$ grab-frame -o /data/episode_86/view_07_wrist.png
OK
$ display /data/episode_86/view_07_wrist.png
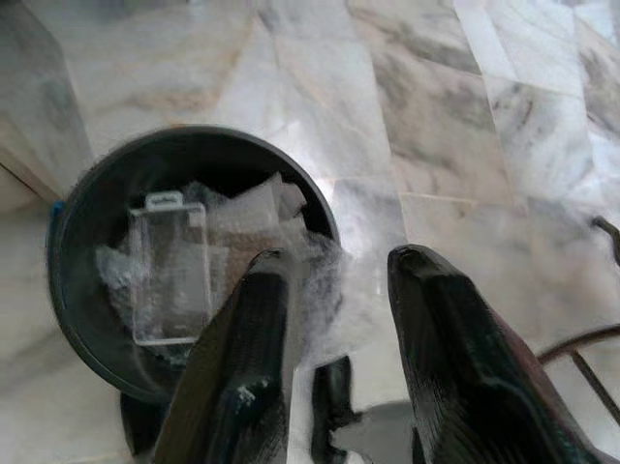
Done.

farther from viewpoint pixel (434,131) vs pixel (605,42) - Pixel (605,42).
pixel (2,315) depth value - 0.567 metres.
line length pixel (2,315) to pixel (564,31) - 1.438 metres.
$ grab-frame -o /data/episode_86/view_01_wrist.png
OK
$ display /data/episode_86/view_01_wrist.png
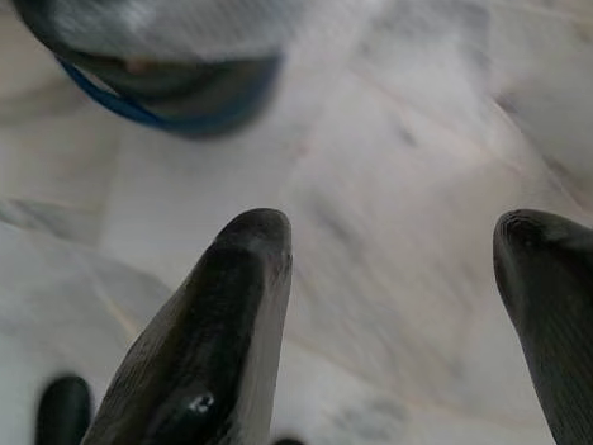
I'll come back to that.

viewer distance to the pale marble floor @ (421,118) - 0.747 metres.
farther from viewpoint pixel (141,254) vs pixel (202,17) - Pixel (141,254).
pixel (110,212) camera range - 0.714 metres.
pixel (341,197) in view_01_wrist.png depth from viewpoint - 0.718 metres.
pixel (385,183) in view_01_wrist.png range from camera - 0.726 metres.
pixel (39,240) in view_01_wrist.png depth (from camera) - 0.701 metres.
